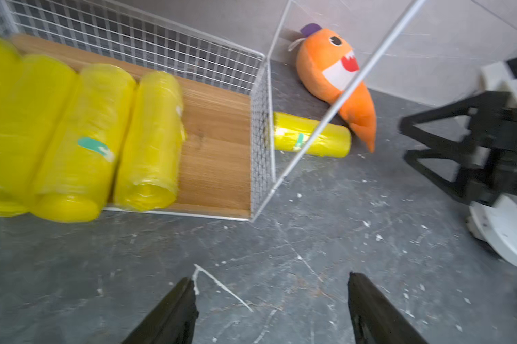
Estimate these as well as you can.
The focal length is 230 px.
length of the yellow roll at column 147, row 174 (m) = 0.141
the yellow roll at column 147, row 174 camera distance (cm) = 18.8
